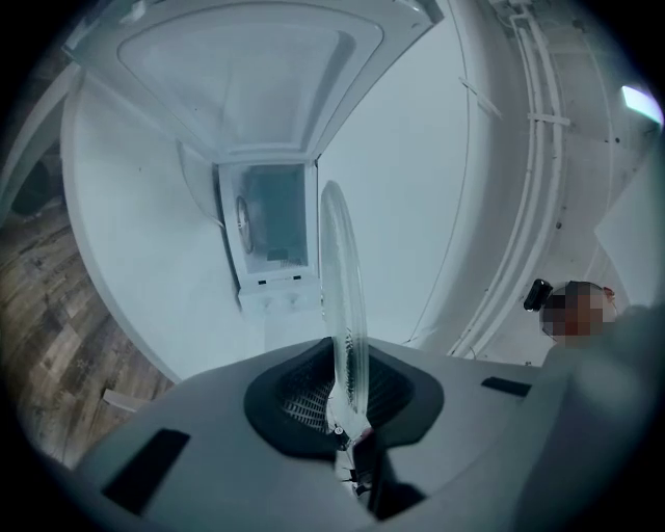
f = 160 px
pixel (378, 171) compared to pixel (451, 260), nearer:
Pixel (378, 171).
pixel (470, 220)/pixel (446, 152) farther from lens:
Pixel (470, 220).
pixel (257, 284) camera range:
16.7 inches.
